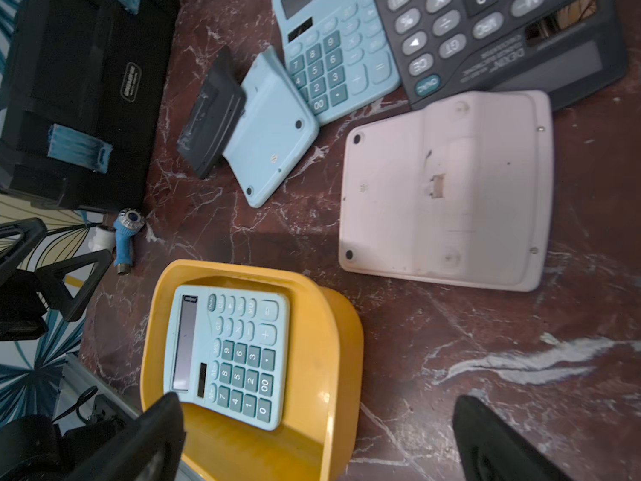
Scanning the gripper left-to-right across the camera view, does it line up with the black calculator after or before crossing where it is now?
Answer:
after
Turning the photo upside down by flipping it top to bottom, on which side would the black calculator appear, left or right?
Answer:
right
